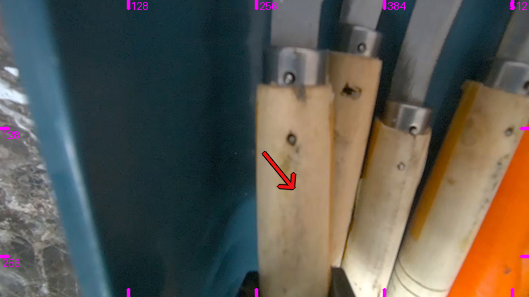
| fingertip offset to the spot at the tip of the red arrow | 0 cm left, 5 cm up and 1 cm back |
